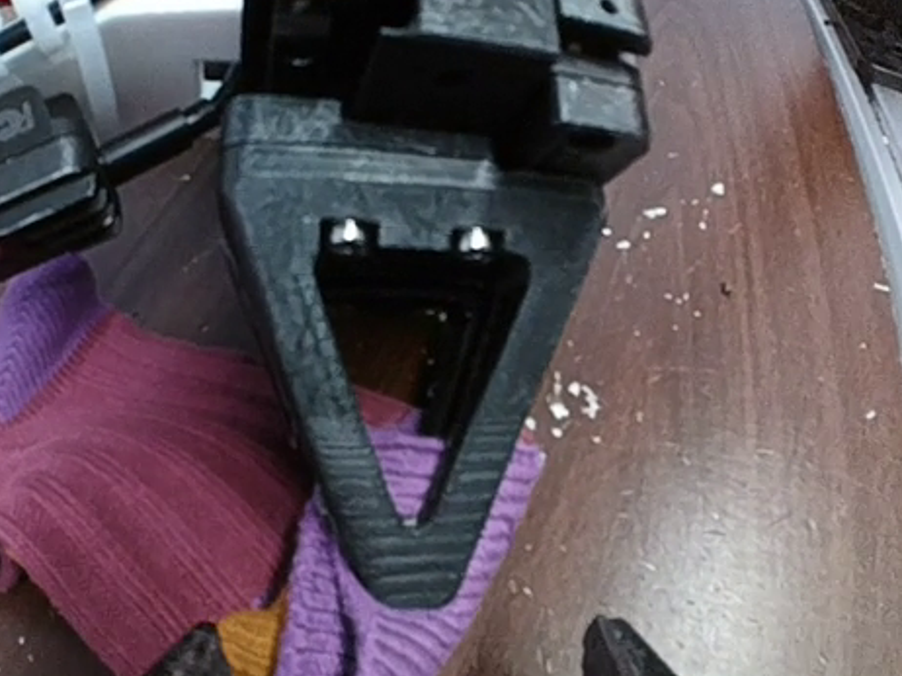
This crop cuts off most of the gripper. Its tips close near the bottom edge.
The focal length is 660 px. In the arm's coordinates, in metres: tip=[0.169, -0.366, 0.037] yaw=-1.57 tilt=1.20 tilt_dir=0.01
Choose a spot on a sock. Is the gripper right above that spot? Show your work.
Sock: pixel (364, 661)
Where the gripper would land: (408, 668)
Gap right in the picture ≈ -0.007 m
Gap up in the picture ≈ 0.000 m
Picture right, in the arm's axes = (cos(yaw), sin(yaw)) = (cos(-1.57), sin(-1.57)) = (0.001, -1.000)
Picture up, in the arm's axes = (-sin(yaw), cos(yaw)) = (1.000, 0.001)
Move = gap right × picture right + gap up × picture up = -0.007 × (0.001, -1.000) + 0.000 × (1.000, 0.001) = (0.000, 0.007) m
Target = tip + move = (0.169, -0.366) + (0.000, 0.007) = (0.169, -0.359) m
Length of the move = √(0.000² + 0.007²) = 0.007 m
Lined up (within 0.02 m)? 0.007 < 0.02, so yes
